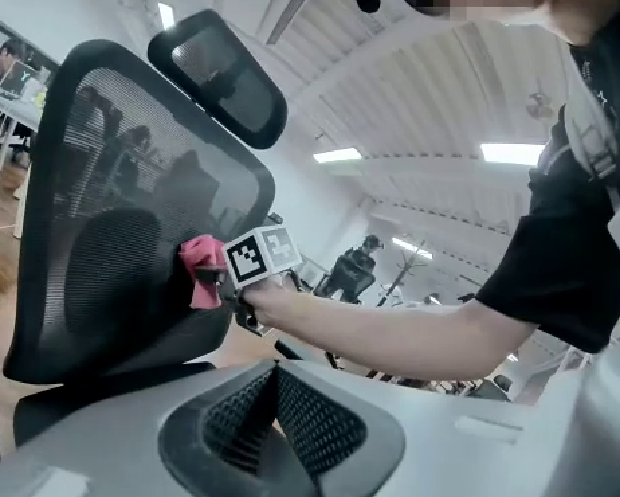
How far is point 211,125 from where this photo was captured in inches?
12.82

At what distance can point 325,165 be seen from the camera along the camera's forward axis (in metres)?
4.191

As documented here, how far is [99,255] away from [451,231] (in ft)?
13.516

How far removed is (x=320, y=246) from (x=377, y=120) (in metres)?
2.657

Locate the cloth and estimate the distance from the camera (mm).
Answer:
(203,251), 329 mm

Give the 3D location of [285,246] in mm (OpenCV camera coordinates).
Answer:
(-33, -3, 277)

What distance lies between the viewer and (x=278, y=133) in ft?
1.458

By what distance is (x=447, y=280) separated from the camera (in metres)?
4.583

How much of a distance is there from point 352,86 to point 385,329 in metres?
2.823

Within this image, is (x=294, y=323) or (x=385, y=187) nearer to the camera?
(x=294, y=323)

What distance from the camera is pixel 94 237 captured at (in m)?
0.175

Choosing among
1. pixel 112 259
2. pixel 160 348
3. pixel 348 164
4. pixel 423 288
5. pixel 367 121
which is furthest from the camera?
pixel 423 288

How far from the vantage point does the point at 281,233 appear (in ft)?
0.921

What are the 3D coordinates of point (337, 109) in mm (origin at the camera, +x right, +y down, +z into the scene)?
(454, -2005, 2717)

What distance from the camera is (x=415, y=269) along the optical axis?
190.51 inches

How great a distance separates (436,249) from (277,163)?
3.978 meters

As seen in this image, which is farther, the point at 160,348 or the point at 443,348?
the point at 160,348

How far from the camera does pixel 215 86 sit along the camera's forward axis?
0.303 meters
